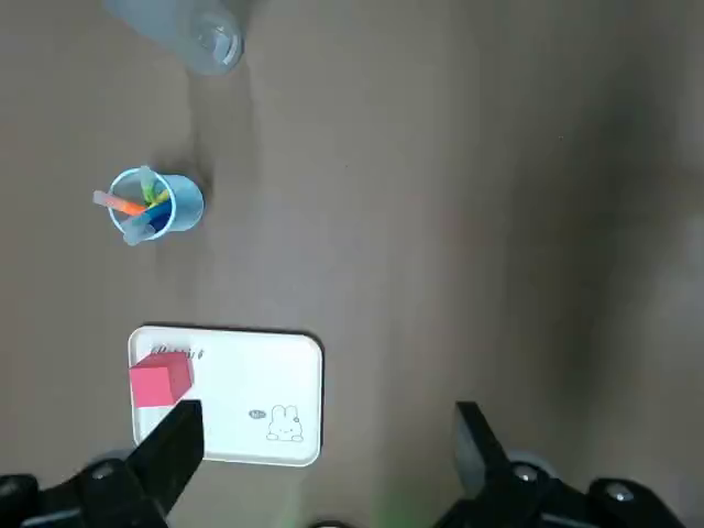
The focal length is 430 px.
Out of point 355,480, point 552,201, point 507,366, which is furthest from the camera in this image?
point 355,480

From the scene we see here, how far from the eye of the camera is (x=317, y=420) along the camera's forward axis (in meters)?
0.678

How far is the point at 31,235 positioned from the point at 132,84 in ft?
0.928

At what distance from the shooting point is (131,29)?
23.10 inches

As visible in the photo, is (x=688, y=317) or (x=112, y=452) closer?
(x=688, y=317)

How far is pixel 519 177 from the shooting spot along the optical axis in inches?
23.34

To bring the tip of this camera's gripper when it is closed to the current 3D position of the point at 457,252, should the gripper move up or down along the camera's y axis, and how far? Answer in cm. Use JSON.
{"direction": "up", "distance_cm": 7.6}

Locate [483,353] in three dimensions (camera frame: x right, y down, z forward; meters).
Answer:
(0.195, 0.126, 0.641)

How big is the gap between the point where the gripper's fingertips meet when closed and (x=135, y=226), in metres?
0.463

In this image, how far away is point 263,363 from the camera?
66.6cm

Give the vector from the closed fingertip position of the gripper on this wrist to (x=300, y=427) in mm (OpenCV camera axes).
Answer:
(-77, 201, 526)

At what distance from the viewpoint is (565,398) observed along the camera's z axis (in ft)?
2.118

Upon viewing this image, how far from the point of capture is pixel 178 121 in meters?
0.606

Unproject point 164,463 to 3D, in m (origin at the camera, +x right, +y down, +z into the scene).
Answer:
(-0.050, 0.052, 0.113)

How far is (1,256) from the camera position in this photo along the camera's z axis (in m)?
0.658

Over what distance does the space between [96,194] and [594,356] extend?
0.716 meters

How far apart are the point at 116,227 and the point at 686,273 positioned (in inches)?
32.93

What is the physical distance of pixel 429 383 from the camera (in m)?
0.655

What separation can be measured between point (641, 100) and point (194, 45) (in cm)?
57.6

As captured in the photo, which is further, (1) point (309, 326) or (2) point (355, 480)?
(2) point (355, 480)

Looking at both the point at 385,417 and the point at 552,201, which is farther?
the point at 385,417

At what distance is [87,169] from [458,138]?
54.1 centimetres

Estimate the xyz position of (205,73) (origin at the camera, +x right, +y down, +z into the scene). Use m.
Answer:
(-0.204, -0.270, 0.580)

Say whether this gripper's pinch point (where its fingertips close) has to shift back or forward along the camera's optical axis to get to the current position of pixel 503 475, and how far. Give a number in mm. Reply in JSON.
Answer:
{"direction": "back", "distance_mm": 59}

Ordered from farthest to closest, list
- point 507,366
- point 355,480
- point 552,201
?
point 355,480, point 507,366, point 552,201

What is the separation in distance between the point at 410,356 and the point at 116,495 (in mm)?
585

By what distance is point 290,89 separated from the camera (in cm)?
58.9
